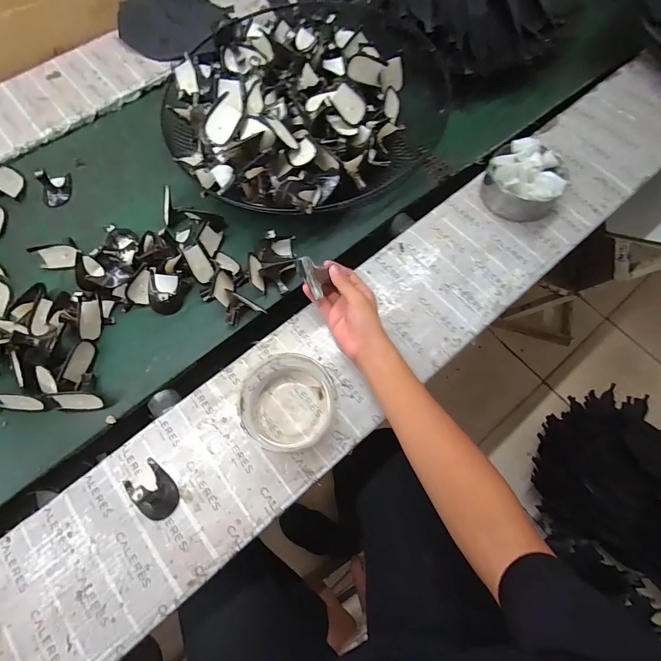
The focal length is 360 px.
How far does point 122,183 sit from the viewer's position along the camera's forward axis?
657 mm

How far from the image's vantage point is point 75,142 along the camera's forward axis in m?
0.702

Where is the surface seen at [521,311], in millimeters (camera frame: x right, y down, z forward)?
(709, -72, 1328)

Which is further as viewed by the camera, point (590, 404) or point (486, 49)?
point (590, 404)

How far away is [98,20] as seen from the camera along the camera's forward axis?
2.662 feet

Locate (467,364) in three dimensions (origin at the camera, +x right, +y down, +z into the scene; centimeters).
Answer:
(52.1, 12.8, 136.0)

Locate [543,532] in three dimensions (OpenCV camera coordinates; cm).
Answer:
(68.0, 64.5, 114.4)

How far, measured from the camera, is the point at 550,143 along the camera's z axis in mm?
662

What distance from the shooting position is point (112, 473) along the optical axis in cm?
46.3

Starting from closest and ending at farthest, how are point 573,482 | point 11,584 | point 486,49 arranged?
1. point 11,584
2. point 486,49
3. point 573,482

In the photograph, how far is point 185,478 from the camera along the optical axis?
1.500ft

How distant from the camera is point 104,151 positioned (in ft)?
2.250

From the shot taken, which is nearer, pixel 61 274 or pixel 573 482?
pixel 61 274

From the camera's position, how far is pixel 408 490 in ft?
1.710

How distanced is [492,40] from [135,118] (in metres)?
0.731

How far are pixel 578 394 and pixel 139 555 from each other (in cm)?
138.0

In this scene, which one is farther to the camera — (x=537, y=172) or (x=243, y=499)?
(x=537, y=172)

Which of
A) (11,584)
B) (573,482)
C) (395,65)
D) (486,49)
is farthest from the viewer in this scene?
(573,482)

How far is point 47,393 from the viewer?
483 mm

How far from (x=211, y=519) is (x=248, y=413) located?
0.135 metres

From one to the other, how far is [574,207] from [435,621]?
0.663 meters

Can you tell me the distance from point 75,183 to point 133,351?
368mm

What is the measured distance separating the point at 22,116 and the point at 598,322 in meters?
1.891
